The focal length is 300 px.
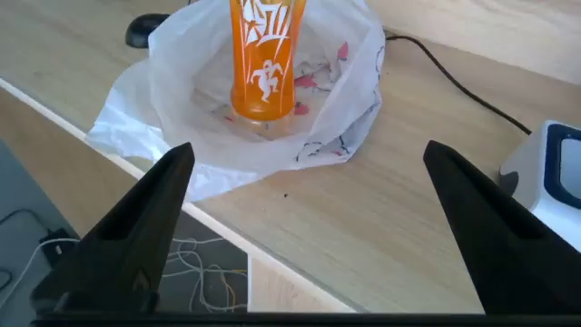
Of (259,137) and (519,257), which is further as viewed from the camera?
(259,137)

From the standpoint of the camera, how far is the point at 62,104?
356 mm

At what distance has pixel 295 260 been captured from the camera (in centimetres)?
25.0

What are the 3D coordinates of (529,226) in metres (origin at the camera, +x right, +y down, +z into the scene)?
(0.068, 0.018, 0.083)

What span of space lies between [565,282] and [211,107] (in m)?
0.32

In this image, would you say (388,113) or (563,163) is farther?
(388,113)

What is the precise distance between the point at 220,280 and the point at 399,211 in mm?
1033

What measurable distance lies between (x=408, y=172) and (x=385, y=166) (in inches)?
1.04

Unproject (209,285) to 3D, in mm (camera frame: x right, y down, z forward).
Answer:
(-314, 475, 1145)

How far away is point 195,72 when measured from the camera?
350 millimetres

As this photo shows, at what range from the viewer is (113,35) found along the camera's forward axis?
490 mm

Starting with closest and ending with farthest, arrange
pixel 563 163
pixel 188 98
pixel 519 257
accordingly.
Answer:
pixel 519 257
pixel 563 163
pixel 188 98

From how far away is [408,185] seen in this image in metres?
0.31

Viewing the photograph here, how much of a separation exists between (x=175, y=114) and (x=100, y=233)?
231mm

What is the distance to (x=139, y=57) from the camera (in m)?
0.45

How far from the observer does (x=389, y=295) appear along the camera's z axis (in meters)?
0.24

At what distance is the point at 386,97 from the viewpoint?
40.6 cm

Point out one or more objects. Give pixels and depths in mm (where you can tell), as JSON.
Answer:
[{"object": "bag", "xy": [274, 138]}, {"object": "bottle", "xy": [263, 54], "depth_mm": 256}]
